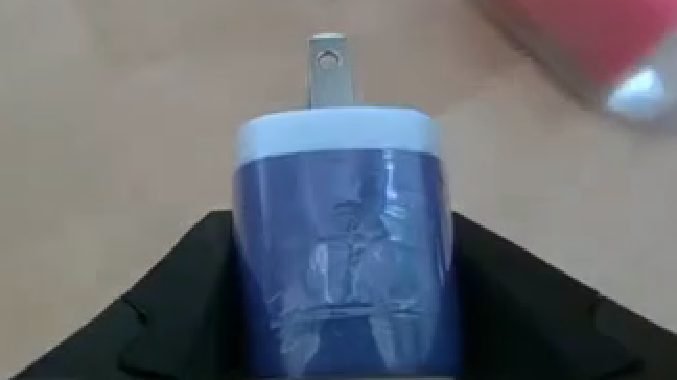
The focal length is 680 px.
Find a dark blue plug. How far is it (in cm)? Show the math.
Location: (341, 253)
Opposite edges: (234, 216), (445, 204)
Apparent size = √((445 - 234)² + (216 - 204)²) = 211 px
True size ≈ 2.7 cm
Distance = focal length × true size / apparent size = 680 × 2.7 / 211 = 8.7 cm
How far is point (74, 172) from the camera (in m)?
0.146
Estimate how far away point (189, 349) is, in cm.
6.5
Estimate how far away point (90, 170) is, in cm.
14.6
